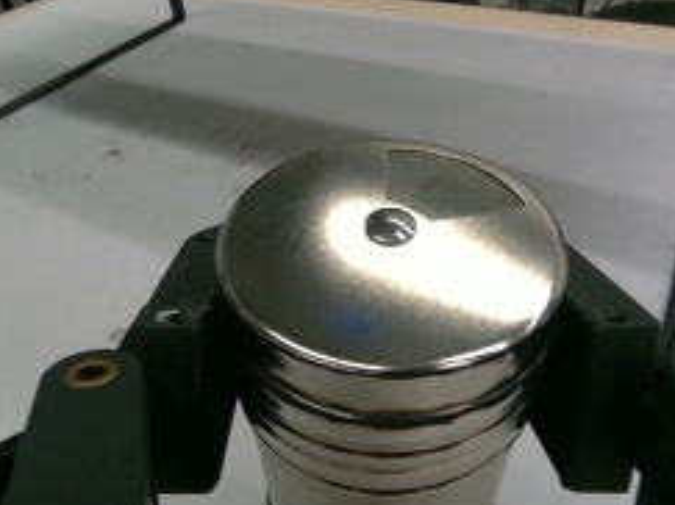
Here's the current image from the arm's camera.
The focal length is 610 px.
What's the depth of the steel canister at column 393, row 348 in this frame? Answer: 59 millimetres.
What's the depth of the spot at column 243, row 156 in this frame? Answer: 321 millimetres.
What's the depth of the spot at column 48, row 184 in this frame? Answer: 316 millimetres.
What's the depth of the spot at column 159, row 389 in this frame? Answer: 70 millimetres.
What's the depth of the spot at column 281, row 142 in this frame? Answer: 330 millimetres.
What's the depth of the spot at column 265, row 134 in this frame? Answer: 338 millimetres.
